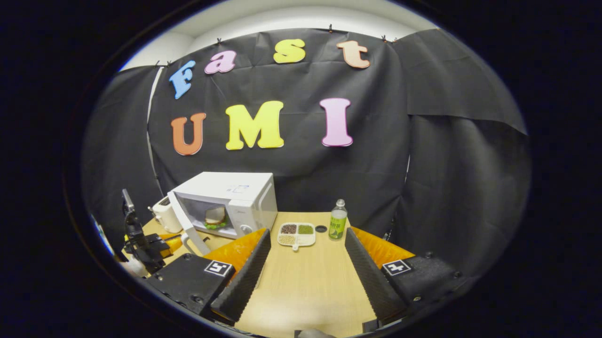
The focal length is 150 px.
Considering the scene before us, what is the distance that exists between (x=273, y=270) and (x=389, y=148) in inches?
34.91

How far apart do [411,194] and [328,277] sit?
71.6cm

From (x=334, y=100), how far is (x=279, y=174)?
57.1 centimetres

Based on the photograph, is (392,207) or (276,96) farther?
(392,207)

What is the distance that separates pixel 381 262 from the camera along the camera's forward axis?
0.254 ft

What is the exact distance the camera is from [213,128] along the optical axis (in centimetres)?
78.5

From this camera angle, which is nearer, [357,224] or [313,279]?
[313,279]

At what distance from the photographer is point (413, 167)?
71.2cm

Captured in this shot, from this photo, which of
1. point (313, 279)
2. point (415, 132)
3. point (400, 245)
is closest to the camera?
point (313, 279)

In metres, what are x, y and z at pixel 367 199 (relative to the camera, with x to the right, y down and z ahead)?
(0.407, 0.188, 0.869)

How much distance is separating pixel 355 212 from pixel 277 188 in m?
0.531

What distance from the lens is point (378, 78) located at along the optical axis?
24.85 inches

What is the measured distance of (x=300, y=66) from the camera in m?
0.671

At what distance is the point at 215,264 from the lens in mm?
65

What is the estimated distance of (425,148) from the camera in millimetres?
591

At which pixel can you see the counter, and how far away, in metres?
(305, 281), 0.365 metres

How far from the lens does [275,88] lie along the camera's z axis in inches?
28.80

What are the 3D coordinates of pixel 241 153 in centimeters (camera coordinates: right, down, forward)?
(-36.9, -13.5, 84.4)
